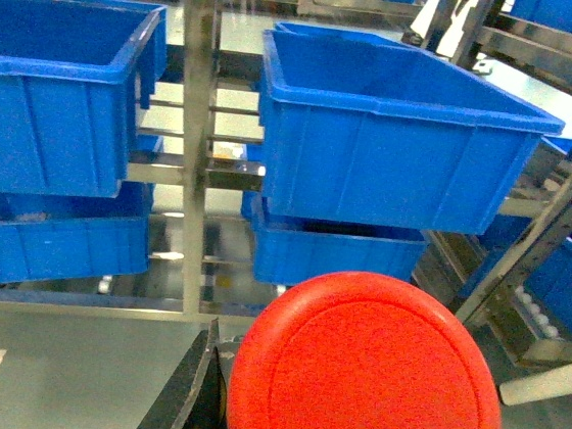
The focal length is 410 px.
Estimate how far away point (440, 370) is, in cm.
6.4
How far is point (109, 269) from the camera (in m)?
1.007
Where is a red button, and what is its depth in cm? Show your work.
Location: (365, 383)
Edge pixels: (230, 380), (493, 380)
Span in the image = 493 - 230 = 263 px
Real span ≈ 4.1 cm
Depth = focal length × real span / span in the image = 410 × 4.1 / 263 = 6.4 cm
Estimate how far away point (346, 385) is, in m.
0.063
